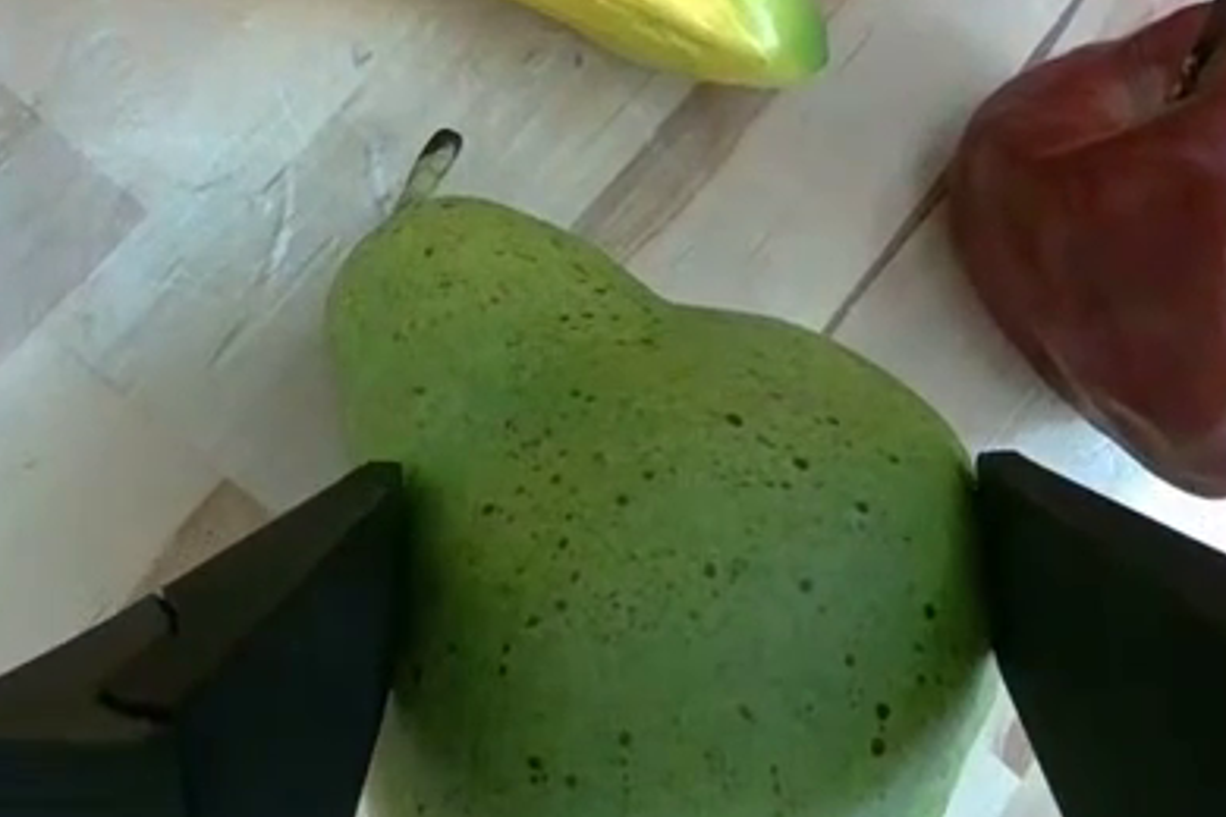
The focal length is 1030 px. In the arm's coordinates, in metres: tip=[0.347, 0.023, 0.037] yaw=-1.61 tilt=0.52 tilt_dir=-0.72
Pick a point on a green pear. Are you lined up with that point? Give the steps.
Green pear: at (668, 582)
Going straight down, the gripper lands at: (712, 518)
Gap right in the image ≈ -0.013 m
Gap up in the image ≈ -0.004 m
Image right, in the arm's axes = (cos(yaw), sin(yaw)) = (cos(-1.61), sin(-1.61)) = (-0.039, -0.999)
Image up, in the arm's axes = (-sin(yaw), cos(yaw)) = (0.999, -0.039)
Move = gap right × image right + gap up × image up = -0.013 × (-0.039, -0.999) + (-0.004) × (0.999, -0.039) = (-0.003, 0.013) m
New position = tip + move = (0.347, 0.023) + (-0.003, 0.013) = (0.344, 0.036) m
Length of the move = √((-0.003)² + 0.013²) = 0.013 m
Lined up (within 0.02 m)? 0.013 < 0.02, so yes
